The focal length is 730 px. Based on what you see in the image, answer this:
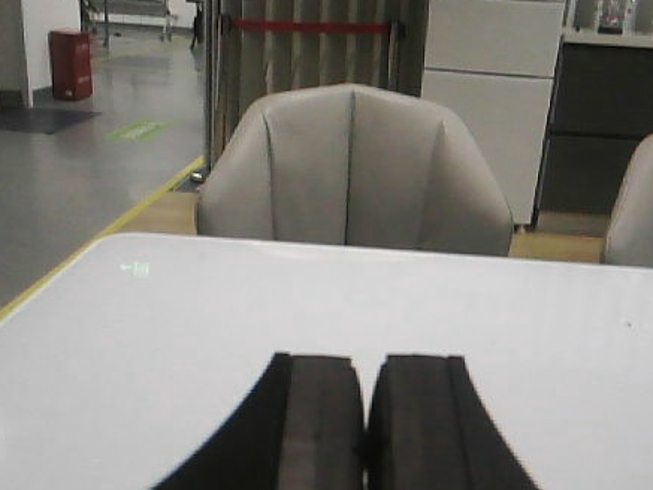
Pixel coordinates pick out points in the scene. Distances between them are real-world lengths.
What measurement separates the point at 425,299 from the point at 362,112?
0.51 m

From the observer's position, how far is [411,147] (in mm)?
1200

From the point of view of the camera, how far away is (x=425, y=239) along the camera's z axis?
3.918ft

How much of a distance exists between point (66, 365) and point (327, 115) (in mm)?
689

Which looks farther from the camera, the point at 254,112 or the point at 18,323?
the point at 254,112

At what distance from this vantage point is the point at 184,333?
2.314ft

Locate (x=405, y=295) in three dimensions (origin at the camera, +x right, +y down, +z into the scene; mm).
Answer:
(89, 56, 818)

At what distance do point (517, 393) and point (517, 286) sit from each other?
25.3 cm

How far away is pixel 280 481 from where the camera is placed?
8.3 centimetres

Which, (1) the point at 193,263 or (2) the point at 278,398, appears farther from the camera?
(1) the point at 193,263

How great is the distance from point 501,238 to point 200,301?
52.6 cm

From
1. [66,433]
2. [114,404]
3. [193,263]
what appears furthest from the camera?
[193,263]

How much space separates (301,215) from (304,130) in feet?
0.46

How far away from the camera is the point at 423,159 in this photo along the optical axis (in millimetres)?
1195

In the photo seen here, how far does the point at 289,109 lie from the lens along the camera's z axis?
119.7 cm

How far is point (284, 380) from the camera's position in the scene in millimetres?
107

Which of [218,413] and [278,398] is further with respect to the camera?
[218,413]

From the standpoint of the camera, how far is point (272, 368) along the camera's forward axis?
4.36 inches

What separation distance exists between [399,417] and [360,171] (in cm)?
114.0

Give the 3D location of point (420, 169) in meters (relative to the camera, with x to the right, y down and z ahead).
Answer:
(0.155, -0.124, 1.196)

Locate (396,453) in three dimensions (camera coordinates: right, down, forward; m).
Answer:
(0.009, 0.025, 0.089)

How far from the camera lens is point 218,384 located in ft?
2.03

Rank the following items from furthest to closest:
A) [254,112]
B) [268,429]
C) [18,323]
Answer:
[254,112] → [18,323] → [268,429]
